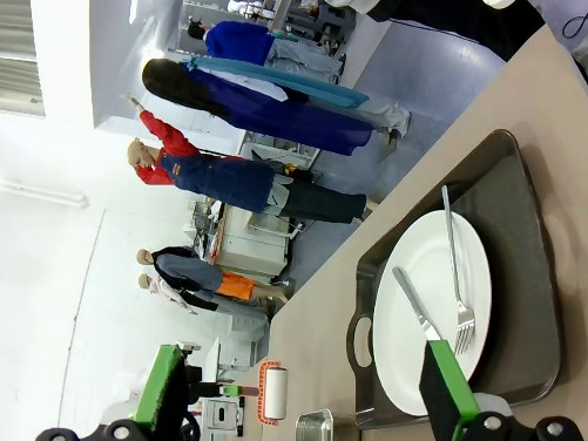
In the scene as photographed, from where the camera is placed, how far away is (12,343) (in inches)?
170.49

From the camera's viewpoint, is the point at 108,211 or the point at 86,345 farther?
the point at 108,211

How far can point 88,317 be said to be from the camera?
4.927 meters

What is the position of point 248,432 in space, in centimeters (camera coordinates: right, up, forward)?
(-27.1, -120.3, 221.6)

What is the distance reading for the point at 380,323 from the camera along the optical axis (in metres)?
0.611

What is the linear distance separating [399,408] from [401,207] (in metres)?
0.319

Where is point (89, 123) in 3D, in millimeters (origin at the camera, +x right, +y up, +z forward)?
(-2296, 1102, 4342)

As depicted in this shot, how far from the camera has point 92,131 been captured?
16.028ft

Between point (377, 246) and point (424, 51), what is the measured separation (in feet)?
6.819

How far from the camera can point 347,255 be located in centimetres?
85.6

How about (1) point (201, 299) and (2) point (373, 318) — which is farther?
(1) point (201, 299)

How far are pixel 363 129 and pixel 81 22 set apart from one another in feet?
8.922

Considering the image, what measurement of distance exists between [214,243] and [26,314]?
2.724 metres

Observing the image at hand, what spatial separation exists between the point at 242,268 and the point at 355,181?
87.17 inches

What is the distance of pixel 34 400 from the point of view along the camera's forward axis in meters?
4.124

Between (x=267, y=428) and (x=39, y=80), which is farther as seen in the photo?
(x=39, y=80)

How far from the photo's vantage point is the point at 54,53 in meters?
3.465

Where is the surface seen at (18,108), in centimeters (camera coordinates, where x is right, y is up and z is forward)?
(-346.3, 143.6, 444.2)

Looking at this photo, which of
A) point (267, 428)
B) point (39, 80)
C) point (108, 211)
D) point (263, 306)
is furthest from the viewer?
point (108, 211)

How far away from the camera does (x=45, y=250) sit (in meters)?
5.065

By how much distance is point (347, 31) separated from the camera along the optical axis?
3775mm

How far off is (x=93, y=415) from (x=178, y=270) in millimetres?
2178

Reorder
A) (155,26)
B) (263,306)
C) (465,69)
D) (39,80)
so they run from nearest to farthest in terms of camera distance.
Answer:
1. (465,69)
2. (39,80)
3. (155,26)
4. (263,306)
